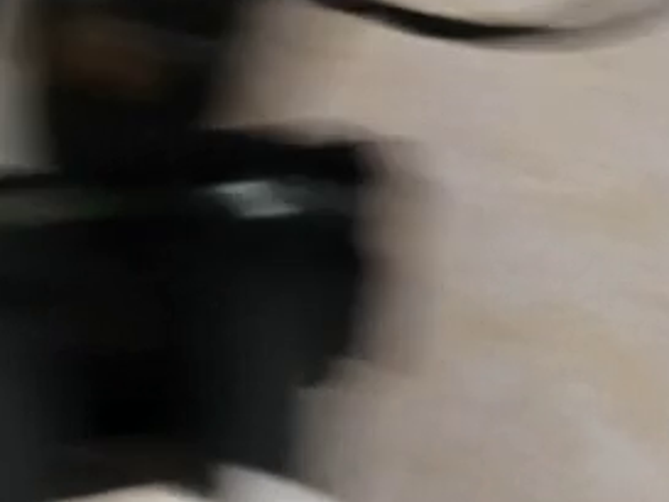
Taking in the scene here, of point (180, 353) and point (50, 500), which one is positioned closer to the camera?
point (50, 500)

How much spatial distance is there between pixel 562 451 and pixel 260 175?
0.332 meters

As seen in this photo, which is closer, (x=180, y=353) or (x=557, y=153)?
(x=180, y=353)

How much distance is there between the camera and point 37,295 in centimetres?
19.0

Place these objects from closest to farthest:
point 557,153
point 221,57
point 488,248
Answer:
point 221,57 < point 488,248 < point 557,153

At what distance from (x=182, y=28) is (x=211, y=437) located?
0.217 ft

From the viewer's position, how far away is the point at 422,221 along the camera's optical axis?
569mm

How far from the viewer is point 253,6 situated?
14.2 cm

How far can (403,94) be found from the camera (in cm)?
61.7

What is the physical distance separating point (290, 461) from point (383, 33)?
48.7cm

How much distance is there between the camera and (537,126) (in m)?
0.625

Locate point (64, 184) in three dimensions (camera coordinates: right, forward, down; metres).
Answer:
(-0.043, 0.199, -0.011)

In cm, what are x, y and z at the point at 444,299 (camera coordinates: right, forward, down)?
(4.8, 54.5, 2.1)

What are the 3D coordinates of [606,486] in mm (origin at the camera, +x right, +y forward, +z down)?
(112, 505, 97)

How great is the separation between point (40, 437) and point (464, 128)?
1.505 ft

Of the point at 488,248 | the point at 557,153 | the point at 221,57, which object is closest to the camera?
the point at 221,57

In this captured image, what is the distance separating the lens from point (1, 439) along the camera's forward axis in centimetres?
17.3

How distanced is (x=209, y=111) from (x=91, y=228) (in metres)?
0.043

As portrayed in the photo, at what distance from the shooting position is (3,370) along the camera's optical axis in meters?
0.178

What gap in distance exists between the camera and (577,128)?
63.0 cm

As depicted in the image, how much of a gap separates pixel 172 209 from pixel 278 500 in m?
0.058

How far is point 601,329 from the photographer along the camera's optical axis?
0.554 metres
